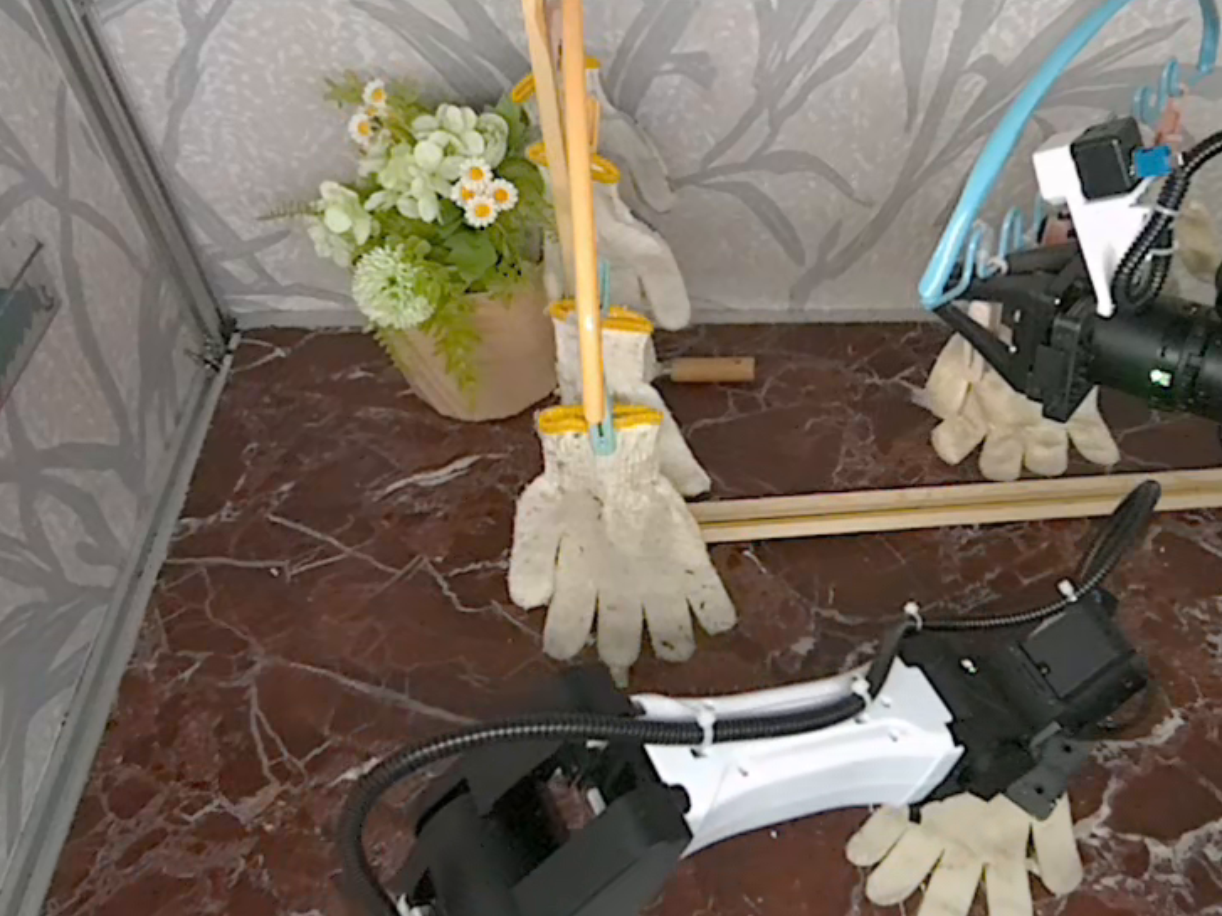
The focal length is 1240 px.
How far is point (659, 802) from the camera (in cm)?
49.8
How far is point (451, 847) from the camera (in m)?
0.536
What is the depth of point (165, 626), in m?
1.014
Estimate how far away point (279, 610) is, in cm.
102.7
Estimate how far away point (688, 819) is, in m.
0.506
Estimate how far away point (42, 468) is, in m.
1.001
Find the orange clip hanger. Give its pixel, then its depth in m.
(577, 32), 0.659 m
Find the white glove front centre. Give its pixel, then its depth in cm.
(627, 246), 89.9 cm
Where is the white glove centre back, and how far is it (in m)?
(617, 136), 0.976 m
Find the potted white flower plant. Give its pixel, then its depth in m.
(434, 214), 0.891 m
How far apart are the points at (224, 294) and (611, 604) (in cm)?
63.5
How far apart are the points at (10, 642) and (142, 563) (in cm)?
16.5
